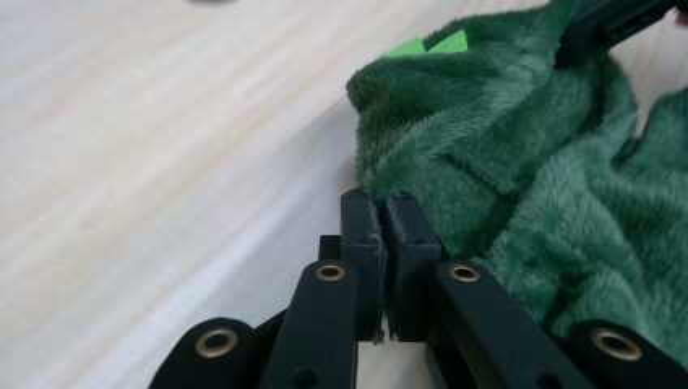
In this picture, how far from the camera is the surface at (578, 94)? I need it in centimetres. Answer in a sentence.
The surface at (578, 94) has a depth from the camera of 13.6 cm.
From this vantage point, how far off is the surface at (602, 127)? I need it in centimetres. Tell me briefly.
The depth of the surface at (602, 127) is 13.6 cm.
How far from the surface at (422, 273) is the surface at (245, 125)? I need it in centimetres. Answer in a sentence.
The segment joining the surface at (245, 125) and the surface at (422, 273) has a length of 14.1 cm.
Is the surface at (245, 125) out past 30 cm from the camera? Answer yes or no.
no
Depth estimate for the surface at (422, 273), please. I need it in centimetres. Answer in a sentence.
Measured from the camera, the surface at (422, 273) is 7.7 cm away.
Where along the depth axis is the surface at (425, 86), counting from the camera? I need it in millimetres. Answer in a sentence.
The camera sees the surface at (425, 86) at a depth of 101 mm.
